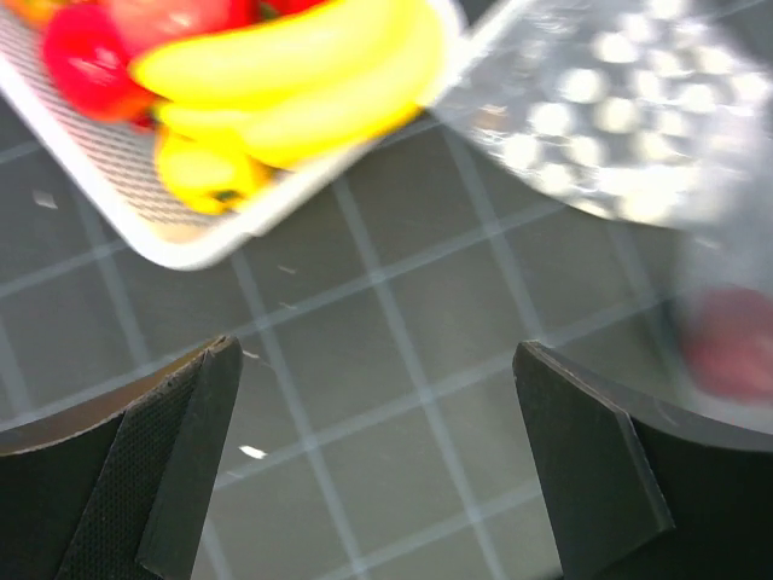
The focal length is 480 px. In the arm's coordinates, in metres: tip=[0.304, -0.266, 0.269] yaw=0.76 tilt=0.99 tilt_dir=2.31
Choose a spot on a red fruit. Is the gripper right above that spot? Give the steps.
Red fruit: pixel (85, 54)
Where the gripper would land: (371, 348)
Gap right in the picture: about -0.183 m
Gap up in the picture: about 0.185 m
Picture right, in the arm's axes = (cos(yaw), sin(yaw)) = (cos(0.76), sin(0.76)) = (0.725, 0.689)
Picture up, in the arm's axes = (-sin(yaw), cos(yaw)) = (-0.689, 0.725)
Move = gap right * picture right + gap up * picture up = -0.183 * (0.725, 0.689) + 0.185 * (-0.689, 0.725) = (-0.260, 0.008) m
Goal = tip + move = (0.304, -0.266) + (-0.260, 0.008) = (0.044, -0.258) m
Distance to move = sqrt((-0.260)^2 + 0.008^2) = 0.260 m
Lined up (within 0.02 m)? 0.260 >= 0.02, so no
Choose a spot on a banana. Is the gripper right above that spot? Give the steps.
Banana: pixel (256, 65)
Where the gripper would land: (371, 348)
Gap right in the picture: about -0.062 m
Gap up in the picture: about 0.147 m
Picture right, in the arm's axes = (cos(yaw), sin(yaw)) = (cos(0.76), sin(0.76)) = (0.725, 0.689)
Picture up, in the arm's axes = (-sin(yaw), cos(yaw)) = (-0.689, 0.725)
Move = gap right * picture right + gap up * picture up = -0.062 * (0.725, 0.689) + 0.147 * (-0.689, 0.725) = (-0.146, 0.064) m
Goal = tip + move = (0.304, -0.266) + (-0.146, 0.064) = (0.158, -0.202) m
Distance to move = sqrt((-0.146)^2 + 0.064^2) = 0.159 m
Lined up (within 0.02 m)? 0.159 >= 0.02, so no
